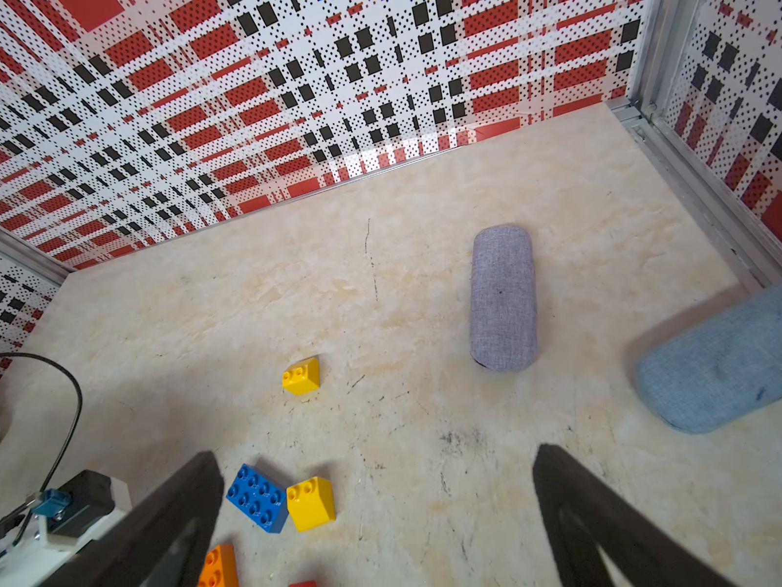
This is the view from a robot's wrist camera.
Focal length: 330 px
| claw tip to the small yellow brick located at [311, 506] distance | 0.247 meters |
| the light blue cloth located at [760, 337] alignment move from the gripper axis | 0.280 meters right, then 0.049 meters down |
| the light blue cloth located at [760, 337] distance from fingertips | 0.316 meters |
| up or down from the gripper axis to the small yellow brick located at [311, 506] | down |
